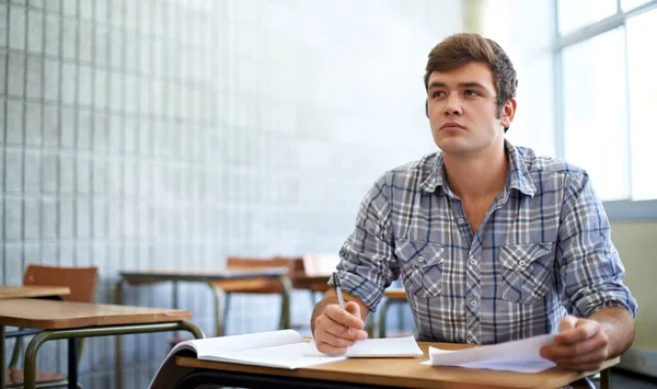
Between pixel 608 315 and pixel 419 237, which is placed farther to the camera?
pixel 419 237

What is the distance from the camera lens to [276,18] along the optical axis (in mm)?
5172

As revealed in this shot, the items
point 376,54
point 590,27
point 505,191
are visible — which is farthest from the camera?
point 376,54

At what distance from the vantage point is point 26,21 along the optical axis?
3812mm

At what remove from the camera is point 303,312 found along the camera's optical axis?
5316 millimetres

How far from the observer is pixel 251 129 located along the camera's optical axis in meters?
4.95

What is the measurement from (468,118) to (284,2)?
13.0 ft

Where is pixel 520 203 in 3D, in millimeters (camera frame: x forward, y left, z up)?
(1518, -404, -18)

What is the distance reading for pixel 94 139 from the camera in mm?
4070

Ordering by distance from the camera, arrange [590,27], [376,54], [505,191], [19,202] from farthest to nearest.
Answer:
[376,54] → [590,27] → [19,202] → [505,191]

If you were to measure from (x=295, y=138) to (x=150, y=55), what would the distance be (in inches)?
50.2

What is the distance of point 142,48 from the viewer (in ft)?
14.3

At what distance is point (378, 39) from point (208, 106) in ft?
6.14

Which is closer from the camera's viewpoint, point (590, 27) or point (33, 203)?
point (33, 203)

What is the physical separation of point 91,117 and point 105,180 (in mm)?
360

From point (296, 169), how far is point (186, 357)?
13.5 feet

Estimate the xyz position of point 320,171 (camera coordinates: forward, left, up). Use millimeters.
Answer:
(5426, 62, 173)

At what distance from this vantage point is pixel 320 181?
5.43 metres

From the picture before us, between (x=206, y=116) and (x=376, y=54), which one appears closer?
(x=206, y=116)

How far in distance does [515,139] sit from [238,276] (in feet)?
8.86

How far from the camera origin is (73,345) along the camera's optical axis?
229 centimetres

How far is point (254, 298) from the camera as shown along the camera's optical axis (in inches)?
195

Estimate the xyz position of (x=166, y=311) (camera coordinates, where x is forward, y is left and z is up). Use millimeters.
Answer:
(1886, 422, -306)
